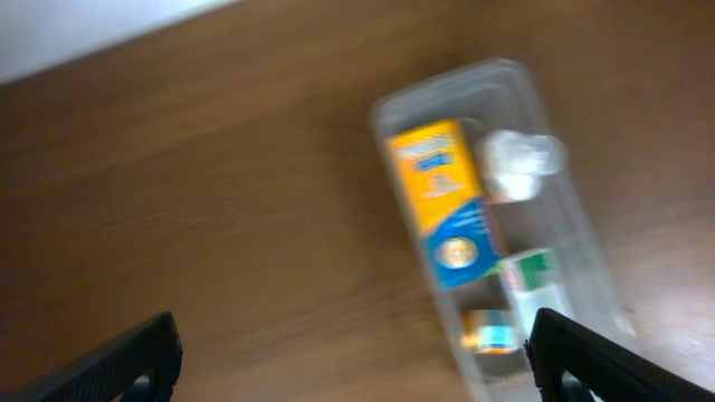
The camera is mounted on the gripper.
how much distance between gripper fingers and the container @ (505, 104)
[centimetres] Reply in plain English.
My estimate: 38.4 centimeters.
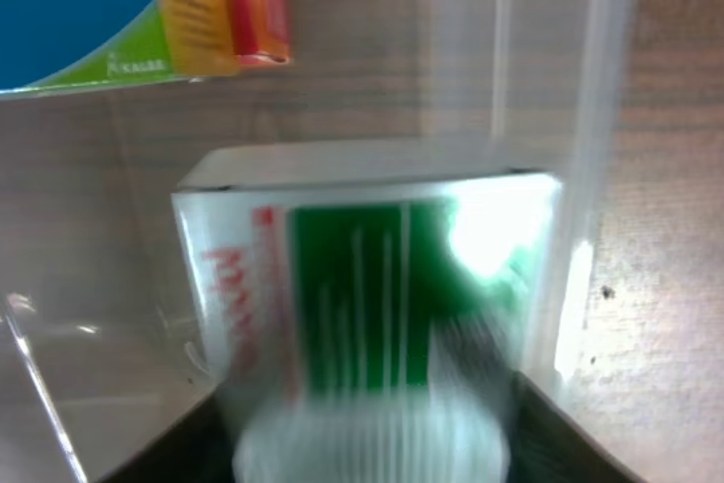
how much distance between gripper fingers and the container @ (69, 357)
[centimetres] Reply in plain English.
My estimate: 16.1 centimeters.
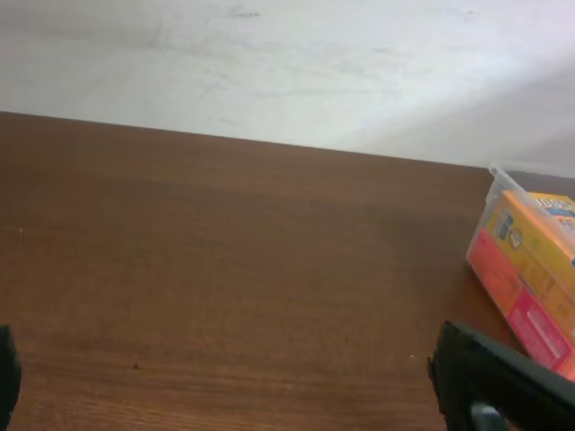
how much distance between gripper fingers and the container @ (550, 261)
[centimetres] Reply in plain English.
My estimate: 31.8 centimeters.
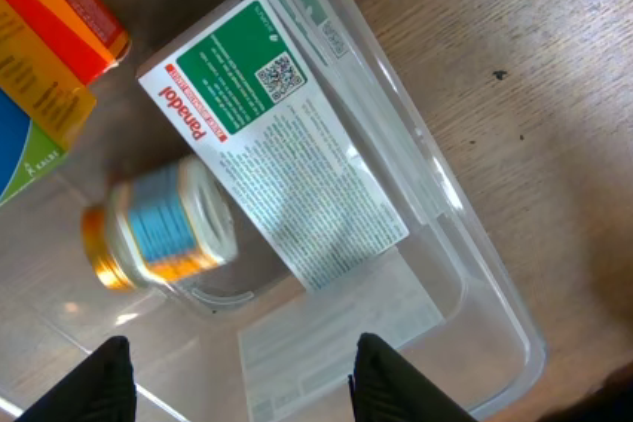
how much distance between gripper fingers and the container @ (3, 312)
[centimetres] Reply in plain English.
My estimate: 19.2 centimeters.
